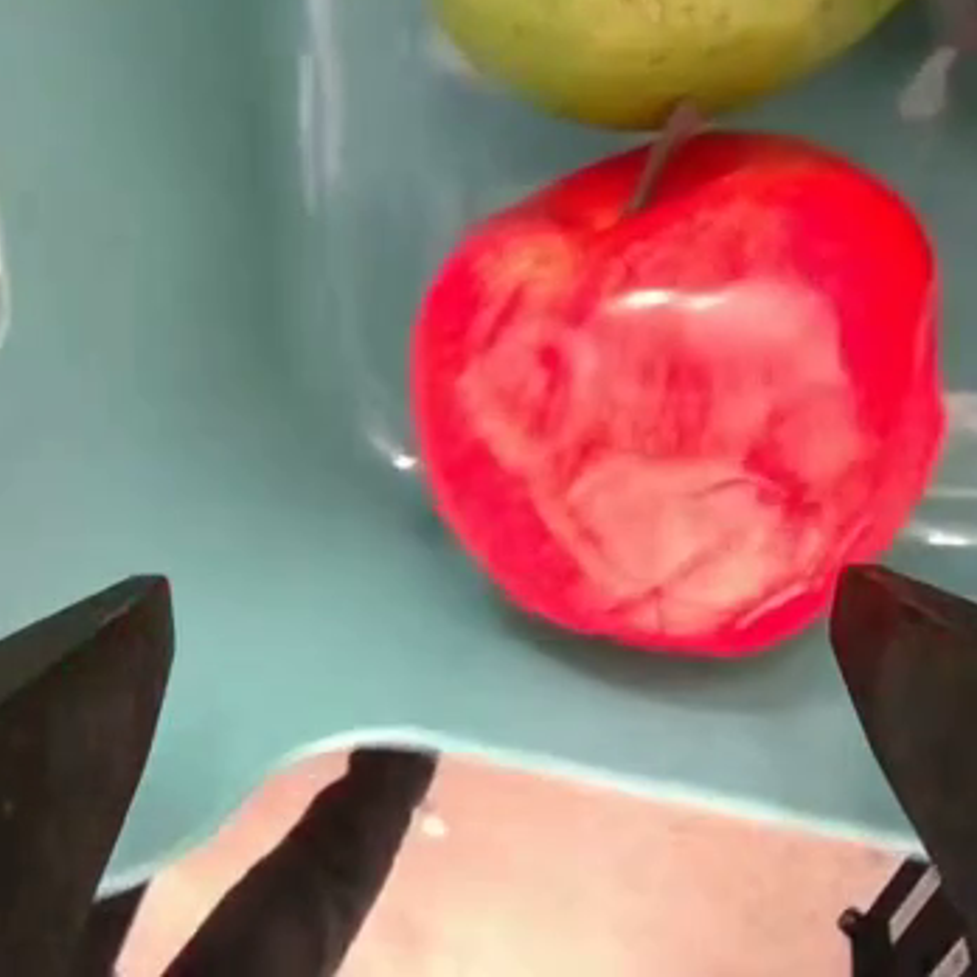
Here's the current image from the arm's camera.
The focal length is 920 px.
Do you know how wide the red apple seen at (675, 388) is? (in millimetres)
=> about 76 millimetres
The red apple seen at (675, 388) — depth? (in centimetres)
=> about 12.0 centimetres
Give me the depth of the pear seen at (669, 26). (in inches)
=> about 4.2 inches
